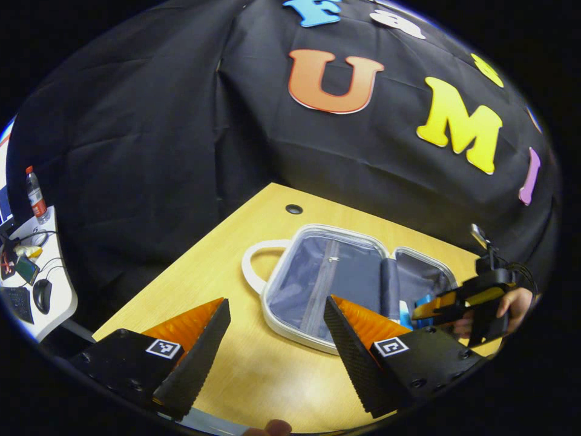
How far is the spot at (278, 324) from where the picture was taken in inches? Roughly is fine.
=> 8 inches.
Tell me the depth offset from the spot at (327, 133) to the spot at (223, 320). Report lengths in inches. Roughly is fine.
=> -17 inches.
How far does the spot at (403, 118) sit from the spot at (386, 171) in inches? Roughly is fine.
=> 8 inches.
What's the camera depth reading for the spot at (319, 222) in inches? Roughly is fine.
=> 21 inches.
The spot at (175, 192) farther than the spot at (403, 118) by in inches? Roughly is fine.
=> 7 inches.
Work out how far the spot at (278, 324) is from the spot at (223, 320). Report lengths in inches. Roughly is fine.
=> 5 inches.
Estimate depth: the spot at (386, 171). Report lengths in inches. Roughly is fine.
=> 21 inches.
